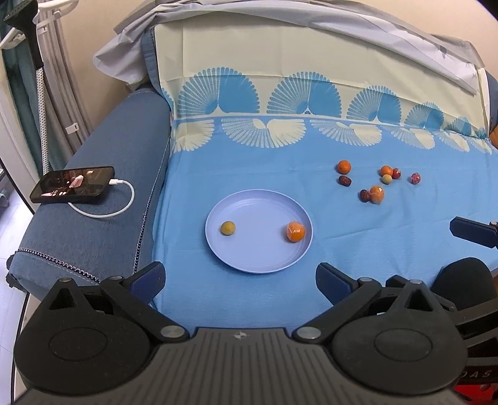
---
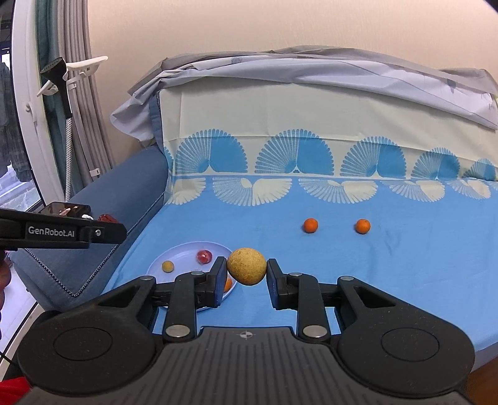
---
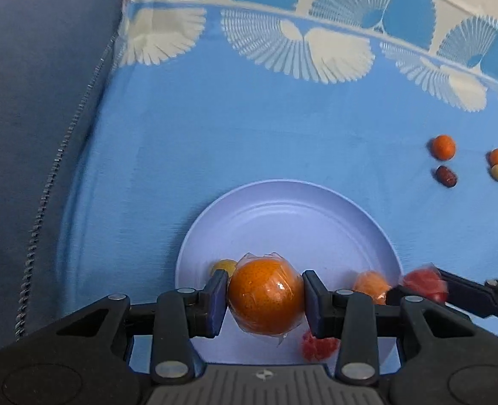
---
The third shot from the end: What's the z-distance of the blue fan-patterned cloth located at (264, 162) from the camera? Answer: 60.4 cm.
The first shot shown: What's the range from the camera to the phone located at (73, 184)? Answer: 30.1 cm.
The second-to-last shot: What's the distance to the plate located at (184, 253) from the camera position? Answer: 52.4 cm.
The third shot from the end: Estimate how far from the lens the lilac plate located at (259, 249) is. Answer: 41.2 cm.
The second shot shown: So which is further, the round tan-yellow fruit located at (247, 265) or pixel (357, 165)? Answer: Pixel (357, 165).
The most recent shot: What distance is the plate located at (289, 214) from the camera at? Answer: 29.7 cm.
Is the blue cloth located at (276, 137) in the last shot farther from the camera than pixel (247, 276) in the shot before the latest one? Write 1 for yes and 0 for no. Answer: 1
